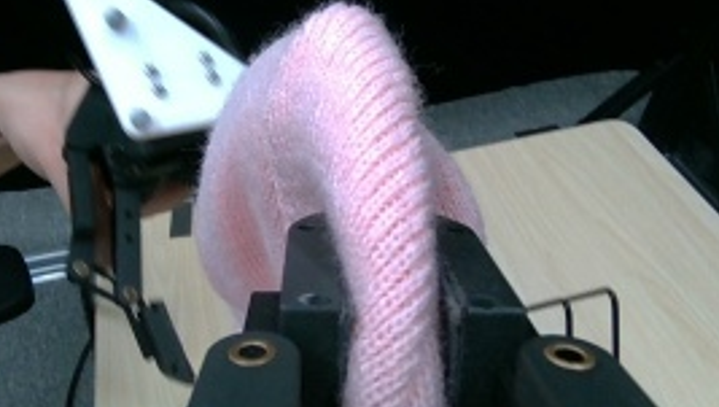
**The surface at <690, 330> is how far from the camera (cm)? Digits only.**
50.8

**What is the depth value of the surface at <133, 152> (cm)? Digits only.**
23.1

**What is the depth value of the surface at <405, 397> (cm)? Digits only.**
7.8

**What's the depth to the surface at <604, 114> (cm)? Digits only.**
150.5

